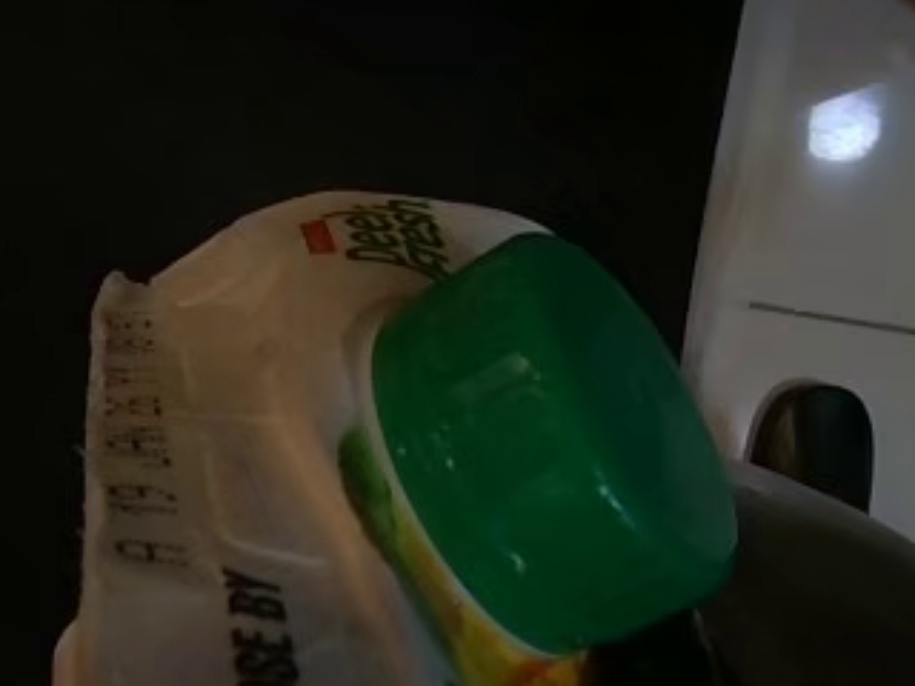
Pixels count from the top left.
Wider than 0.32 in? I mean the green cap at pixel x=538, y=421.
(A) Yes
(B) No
A

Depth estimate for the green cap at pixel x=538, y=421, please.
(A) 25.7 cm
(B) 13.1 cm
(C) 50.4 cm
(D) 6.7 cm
D

